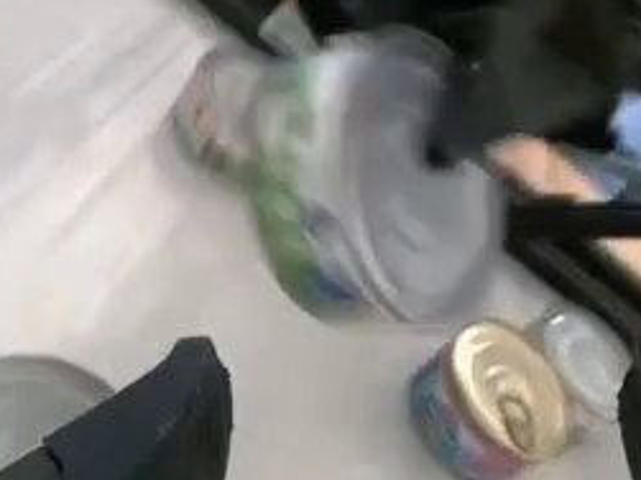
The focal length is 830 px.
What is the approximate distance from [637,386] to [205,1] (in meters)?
0.527

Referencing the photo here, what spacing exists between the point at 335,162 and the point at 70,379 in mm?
162

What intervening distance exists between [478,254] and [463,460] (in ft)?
0.701

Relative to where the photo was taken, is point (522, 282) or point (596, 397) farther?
point (522, 282)

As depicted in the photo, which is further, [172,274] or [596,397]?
[596,397]

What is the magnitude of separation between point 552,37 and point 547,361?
268mm

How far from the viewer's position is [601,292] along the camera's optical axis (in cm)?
62.1

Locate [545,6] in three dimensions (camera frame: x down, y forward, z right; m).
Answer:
(-0.072, 0.251, 0.069)

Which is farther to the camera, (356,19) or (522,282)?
(522,282)

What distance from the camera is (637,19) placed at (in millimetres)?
256

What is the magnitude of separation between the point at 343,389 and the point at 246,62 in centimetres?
20.6

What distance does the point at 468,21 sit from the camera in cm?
29.2

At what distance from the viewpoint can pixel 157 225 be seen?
43.6 centimetres

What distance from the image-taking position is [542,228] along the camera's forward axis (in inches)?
23.15

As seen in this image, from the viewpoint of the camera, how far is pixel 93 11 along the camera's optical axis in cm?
51.1

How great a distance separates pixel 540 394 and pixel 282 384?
5.79 inches

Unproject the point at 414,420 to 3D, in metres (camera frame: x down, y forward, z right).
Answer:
(0.098, 0.451, 0.052)

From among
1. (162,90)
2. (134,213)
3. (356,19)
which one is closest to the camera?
(356,19)

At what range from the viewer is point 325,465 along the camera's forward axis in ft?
1.322

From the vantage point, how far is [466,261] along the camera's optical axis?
24.7cm

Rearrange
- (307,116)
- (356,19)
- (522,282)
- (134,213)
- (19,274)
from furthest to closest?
(522,282), (134,213), (19,274), (356,19), (307,116)

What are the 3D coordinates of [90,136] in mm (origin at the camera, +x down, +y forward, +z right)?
(-56, 448, -123)

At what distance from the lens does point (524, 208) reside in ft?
1.936
